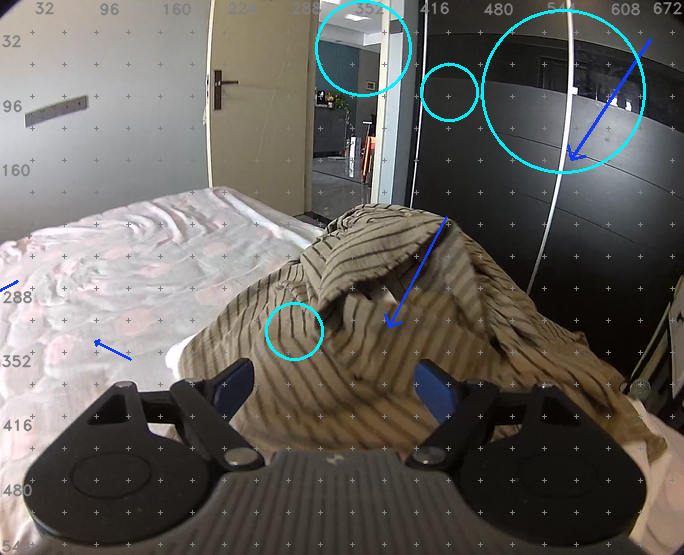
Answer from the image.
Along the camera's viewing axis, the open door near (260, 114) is 1.84 m out.
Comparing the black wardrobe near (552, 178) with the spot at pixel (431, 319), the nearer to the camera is the spot at pixel (431, 319).
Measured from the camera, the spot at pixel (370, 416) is 0.20 m away.
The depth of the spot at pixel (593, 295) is 1.02 m.
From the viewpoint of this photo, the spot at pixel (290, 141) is 2.09 m away.
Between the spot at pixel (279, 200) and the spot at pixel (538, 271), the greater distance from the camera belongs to the spot at pixel (279, 200).
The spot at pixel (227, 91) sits 1.60 m from the camera.
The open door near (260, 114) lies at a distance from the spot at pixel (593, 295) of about 2.11 m.
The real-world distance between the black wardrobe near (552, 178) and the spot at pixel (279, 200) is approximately 1.78 m.
